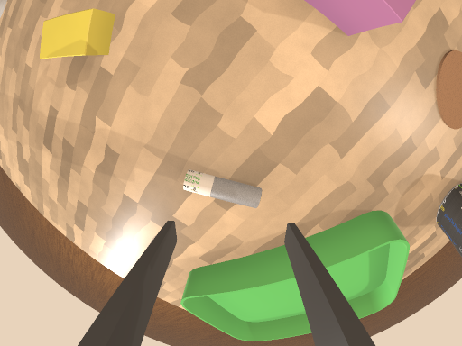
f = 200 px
Query: How much should the claw move across and up or down to aim at the box at (78, 34) (centimetres)?
Result: Translate 11.6cm to the left and 14.7cm up.
Query: How far in front of the end effector tip, along its axis, is the tray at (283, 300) (centimetres)?
Result: About 9.3cm along the axis.
Query: Are the gripper and the battery aligned to within 3.2cm?
Result: yes
Query: Say the move that gets the fingers lined up with the tray. In centimetres, please.
Result: 8.4cm to the right and 20.1cm down, then it's aligned.
Query: What planar nudge makes the fingers point straight at the spot at pixel (320, 45) (centimetres)?
Result: Jog 6.5cm to the right and 13.0cm up.
Query: Robot, how far forward along the gripper's axis is the battery from your fingertips (centimetres)?
Result: That'd be 4.2cm.
